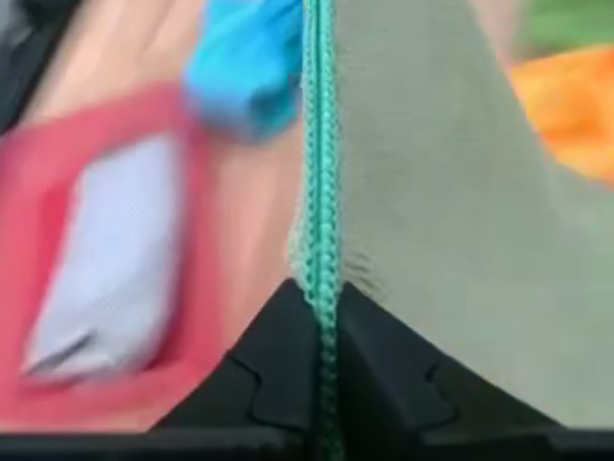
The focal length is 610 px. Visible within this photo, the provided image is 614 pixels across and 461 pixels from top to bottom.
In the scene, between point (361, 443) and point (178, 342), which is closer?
point (361, 443)

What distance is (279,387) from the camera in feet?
0.220

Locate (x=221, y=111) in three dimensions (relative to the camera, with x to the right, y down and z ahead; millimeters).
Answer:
(-74, -103, 512)

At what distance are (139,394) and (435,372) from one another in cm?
36.6

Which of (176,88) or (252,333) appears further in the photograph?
(176,88)

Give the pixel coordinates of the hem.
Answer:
(316, 144)

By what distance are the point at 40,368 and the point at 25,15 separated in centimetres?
48.0

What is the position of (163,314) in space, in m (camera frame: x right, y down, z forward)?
(-0.104, 0.060, 0.430)

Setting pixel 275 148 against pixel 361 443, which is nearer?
pixel 361 443

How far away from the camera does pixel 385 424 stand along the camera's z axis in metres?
0.070

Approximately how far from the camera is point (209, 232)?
1.613 ft

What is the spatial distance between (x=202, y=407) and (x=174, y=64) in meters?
0.595

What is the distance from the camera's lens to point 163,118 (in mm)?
505

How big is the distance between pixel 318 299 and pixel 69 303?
15.54 inches

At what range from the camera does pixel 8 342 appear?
45.6 cm

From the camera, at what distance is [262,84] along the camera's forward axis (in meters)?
0.508

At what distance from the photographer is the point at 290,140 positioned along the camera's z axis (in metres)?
0.524

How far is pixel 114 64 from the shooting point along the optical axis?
63.6cm
